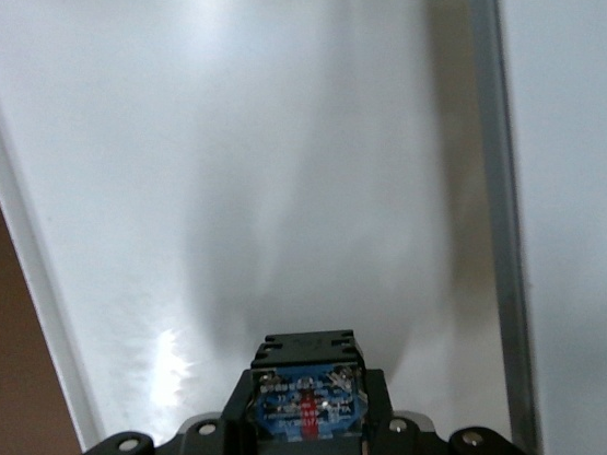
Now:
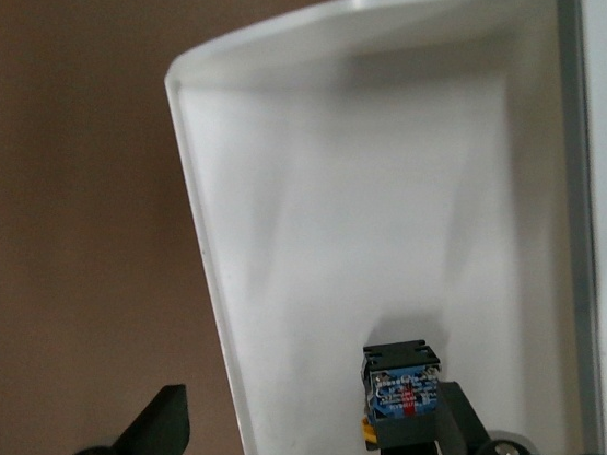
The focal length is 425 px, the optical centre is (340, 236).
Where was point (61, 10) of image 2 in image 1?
out of view
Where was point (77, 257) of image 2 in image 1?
out of view
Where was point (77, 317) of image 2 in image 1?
out of view
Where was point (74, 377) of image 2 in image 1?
out of view
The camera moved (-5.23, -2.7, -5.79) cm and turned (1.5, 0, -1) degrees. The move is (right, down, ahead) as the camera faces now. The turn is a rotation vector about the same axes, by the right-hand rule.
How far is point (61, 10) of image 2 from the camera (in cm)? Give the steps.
Same point in image 1: out of view, so can't triangulate
Estimated depth ≈ 31.0 cm
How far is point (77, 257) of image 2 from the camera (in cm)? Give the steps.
Same point in image 1: out of view, so can't triangulate
Estimated depth ≈ 34.2 cm
